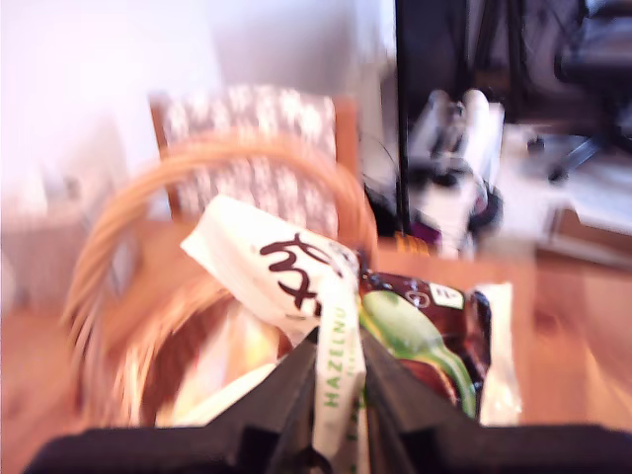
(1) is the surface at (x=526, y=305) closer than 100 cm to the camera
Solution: yes
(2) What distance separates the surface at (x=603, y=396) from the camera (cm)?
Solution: 35.9 cm
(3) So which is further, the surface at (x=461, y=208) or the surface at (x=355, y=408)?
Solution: the surface at (x=461, y=208)
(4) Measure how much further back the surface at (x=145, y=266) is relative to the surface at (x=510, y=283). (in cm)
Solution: 12.0 cm
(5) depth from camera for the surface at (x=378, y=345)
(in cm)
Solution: 11.6 cm
